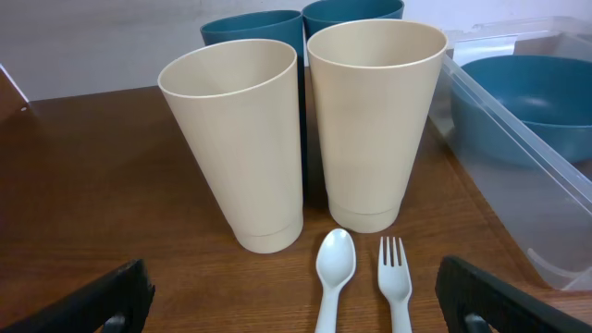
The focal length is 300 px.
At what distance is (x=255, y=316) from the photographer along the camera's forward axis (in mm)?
234

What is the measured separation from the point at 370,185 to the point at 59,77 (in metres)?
0.673

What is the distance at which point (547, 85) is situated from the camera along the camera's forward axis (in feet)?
1.202

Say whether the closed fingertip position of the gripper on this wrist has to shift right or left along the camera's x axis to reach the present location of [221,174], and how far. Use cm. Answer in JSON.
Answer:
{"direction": "left", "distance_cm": 5.1}

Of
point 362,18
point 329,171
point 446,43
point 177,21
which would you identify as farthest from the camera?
point 177,21

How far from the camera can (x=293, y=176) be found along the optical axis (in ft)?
0.759

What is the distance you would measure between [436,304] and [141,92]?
23.95 inches

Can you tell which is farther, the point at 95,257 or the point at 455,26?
the point at 455,26

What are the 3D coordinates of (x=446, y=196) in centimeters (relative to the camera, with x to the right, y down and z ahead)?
(15.3, 3.0, 30.8)

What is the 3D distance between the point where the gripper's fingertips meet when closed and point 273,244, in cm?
18.0

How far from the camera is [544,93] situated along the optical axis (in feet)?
1.219

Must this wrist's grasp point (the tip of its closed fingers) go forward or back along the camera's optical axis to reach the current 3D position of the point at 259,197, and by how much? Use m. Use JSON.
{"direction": "forward", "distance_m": 0.128}

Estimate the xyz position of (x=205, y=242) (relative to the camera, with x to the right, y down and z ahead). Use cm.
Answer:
(-9.0, 7.4, 29.5)

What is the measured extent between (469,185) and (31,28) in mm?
754

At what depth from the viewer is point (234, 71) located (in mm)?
237

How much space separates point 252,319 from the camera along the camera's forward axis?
0.766ft

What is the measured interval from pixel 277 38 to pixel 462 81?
17.7 centimetres

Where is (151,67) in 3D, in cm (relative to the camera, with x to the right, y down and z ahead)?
(-28.9, -19.6, 59.1)

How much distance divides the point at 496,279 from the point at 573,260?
0.581 feet

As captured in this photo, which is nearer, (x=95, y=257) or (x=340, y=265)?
(x=340, y=265)

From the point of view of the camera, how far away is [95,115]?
0.536m

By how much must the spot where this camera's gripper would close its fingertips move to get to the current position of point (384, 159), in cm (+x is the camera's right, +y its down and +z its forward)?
(6.4, -3.9, 12.3)

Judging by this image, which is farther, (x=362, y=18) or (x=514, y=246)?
(x=362, y=18)

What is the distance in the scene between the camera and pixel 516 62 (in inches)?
14.71

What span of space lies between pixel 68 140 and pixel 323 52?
468mm

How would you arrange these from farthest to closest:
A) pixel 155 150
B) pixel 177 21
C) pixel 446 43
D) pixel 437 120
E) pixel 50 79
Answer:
pixel 50 79, pixel 177 21, pixel 155 150, pixel 437 120, pixel 446 43

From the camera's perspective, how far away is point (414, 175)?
13.21 inches
